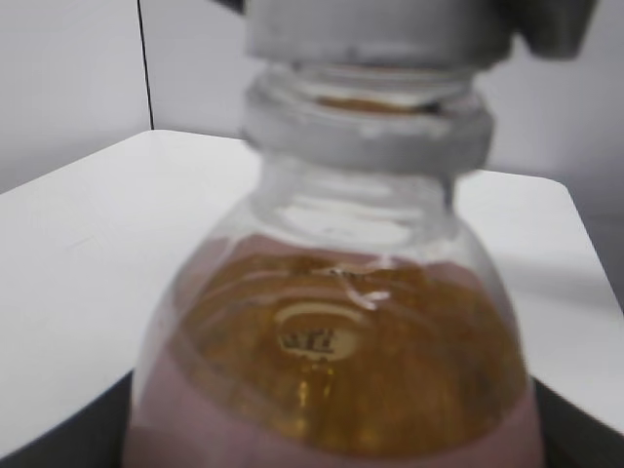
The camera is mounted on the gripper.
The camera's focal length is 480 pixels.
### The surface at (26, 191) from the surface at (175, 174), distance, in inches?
Best guess: 6.0 in.

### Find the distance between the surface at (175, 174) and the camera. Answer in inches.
Somewhere near 22.3 in.

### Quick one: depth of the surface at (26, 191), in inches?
Approximately 19.9 in.

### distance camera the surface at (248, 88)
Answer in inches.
About 26.1 in from the camera.

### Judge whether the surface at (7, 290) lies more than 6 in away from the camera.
Yes

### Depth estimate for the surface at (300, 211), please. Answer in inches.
Somewhere near 18.9 in.

